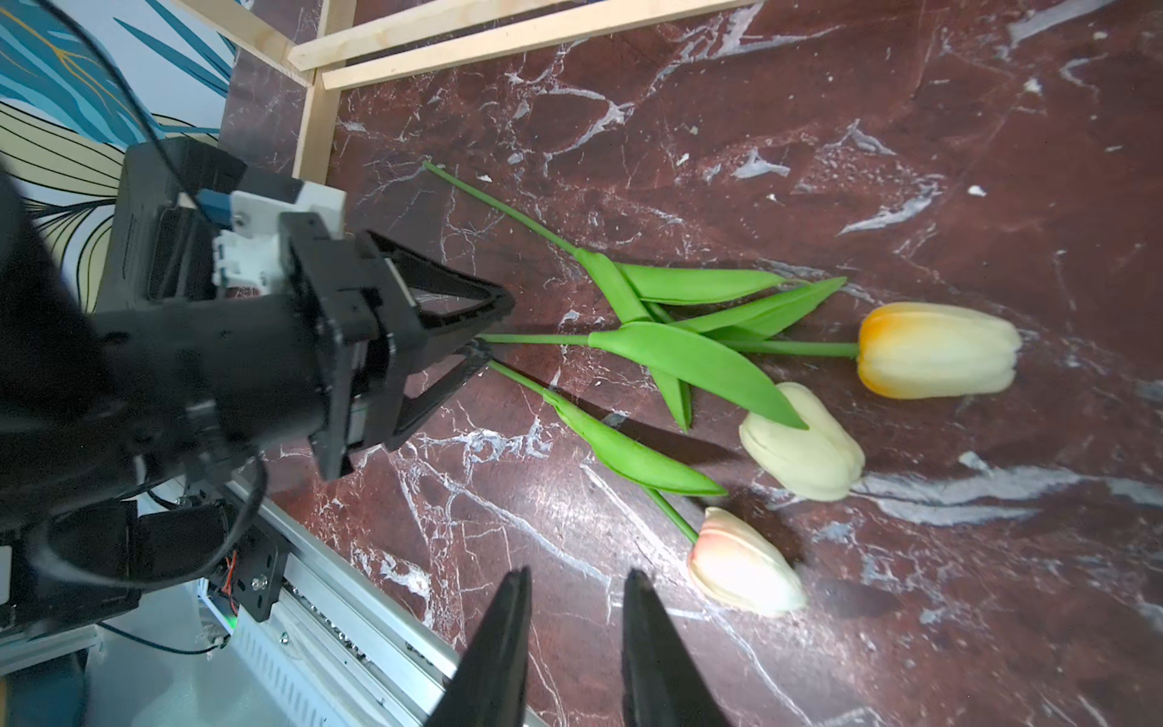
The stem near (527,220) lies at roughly 27.0 cm from the camera.
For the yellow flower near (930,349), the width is 3.0 cm.
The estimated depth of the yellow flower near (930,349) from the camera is 14.1 cm.
